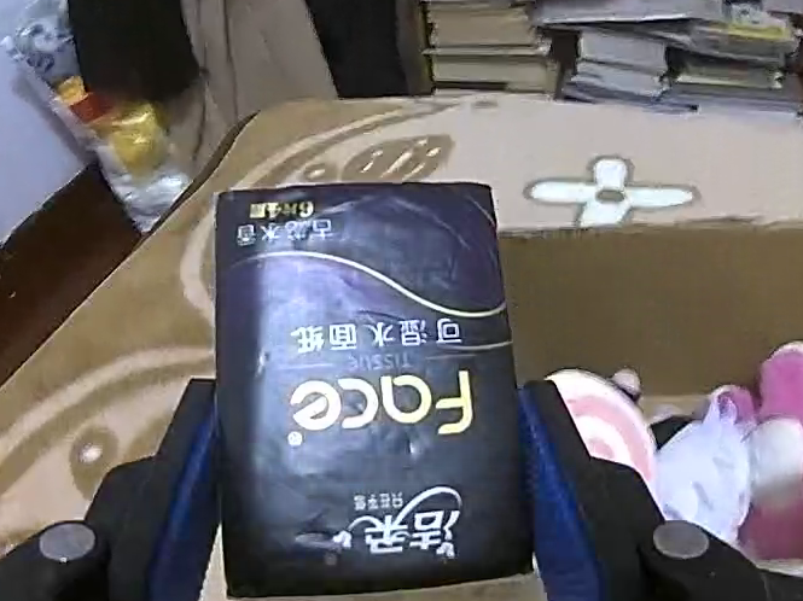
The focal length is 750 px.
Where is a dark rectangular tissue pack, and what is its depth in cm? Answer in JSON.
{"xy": [366, 380], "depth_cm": 10.5}
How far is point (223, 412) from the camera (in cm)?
10.3
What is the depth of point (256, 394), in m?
0.104
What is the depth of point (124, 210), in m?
1.321
